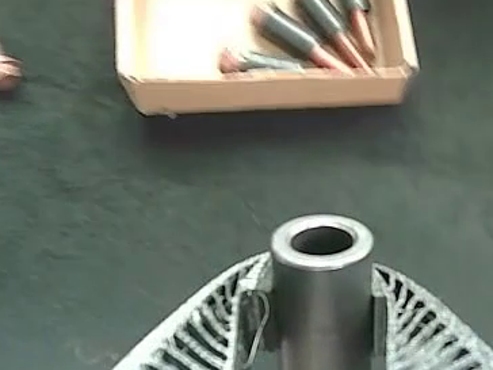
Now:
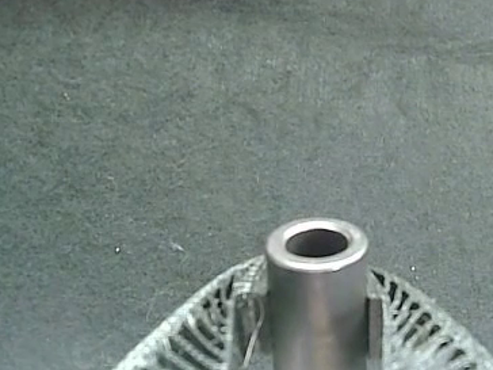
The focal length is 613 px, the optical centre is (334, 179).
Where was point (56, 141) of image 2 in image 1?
[248, 250]
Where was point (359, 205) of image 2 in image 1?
[453, 305]
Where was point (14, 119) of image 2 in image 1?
[223, 234]
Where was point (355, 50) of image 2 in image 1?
[456, 186]
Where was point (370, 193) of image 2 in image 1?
[462, 296]
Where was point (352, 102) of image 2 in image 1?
[452, 226]
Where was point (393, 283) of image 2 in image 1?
on the gripper
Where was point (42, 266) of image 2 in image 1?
hidden
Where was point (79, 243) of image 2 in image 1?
hidden
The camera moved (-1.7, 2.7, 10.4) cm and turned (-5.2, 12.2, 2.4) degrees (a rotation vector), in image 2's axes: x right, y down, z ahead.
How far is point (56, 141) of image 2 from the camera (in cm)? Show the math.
Match in image 1: (248, 250)
Lens distortion: small
With the camera's turn undone = (248, 250) rotated by (5.2, -12.2, -2.4) degrees = (112, 203)
Shift in y = 203 − 141 = 62 px
Pixels from centre = 203 − 179 = 24 px
Depth = (focal length × move down − pixels from centre × move ahead) / shift = (613 × 2.7 − 24 × 10.4) / 62 = (1655.1 − 249.6) / 62 = 1405.5 / 62 = 22.7 cm
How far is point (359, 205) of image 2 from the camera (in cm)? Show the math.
Match in image 1: (453, 305)
Lens distortion: small
With the camera's turn undone = (453, 305) rotated by (5.2, -12.2, -2.4) degrees = (324, 244)
Shift in y = 244 − 205 = 39 px
Pixels from centre = 244 − 179 = 65 px
Depth = (focal length × move down − pixels from centre × move ahead) / shift = (613 × 2.7 − 65 × 10.4) / 39 = (1655.1 − 676) / 39 = 979.1 / 39 = 25.1 cm
